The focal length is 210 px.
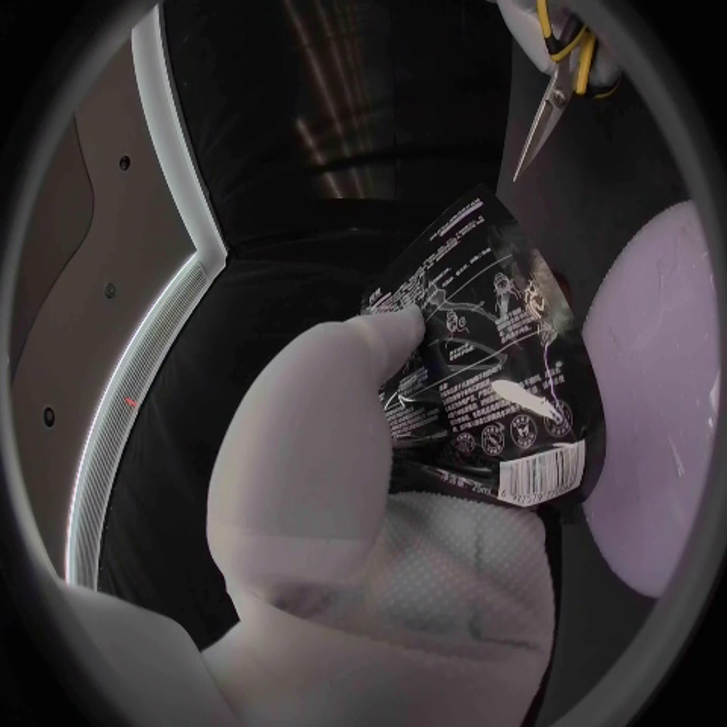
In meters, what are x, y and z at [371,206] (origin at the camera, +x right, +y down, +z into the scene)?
(0.036, -0.704, 1.036)

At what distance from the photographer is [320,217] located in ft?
3.650

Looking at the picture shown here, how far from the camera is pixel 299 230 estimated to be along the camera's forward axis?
3.869 feet

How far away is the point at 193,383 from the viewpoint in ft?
2.541

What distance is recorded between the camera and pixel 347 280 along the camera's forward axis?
1013mm

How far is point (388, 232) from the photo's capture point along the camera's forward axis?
113.4cm

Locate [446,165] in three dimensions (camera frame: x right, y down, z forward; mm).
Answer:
(391, -766, 785)

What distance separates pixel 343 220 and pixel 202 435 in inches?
45.10

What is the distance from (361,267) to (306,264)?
1.094ft

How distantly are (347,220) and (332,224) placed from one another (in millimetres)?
100

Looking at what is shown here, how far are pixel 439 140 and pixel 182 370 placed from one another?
1.544 meters

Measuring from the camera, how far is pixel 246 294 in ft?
3.454

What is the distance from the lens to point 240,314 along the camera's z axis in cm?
97.6

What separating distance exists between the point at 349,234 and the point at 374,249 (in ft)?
0.635

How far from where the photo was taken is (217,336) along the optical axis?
91.0 cm

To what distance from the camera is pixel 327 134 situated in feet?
2.539

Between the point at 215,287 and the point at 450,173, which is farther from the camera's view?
the point at 215,287

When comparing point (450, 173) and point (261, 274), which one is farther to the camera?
point (261, 274)

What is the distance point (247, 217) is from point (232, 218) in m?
0.121

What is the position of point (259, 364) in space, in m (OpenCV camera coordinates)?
(-0.443, 0.003, 0.800)
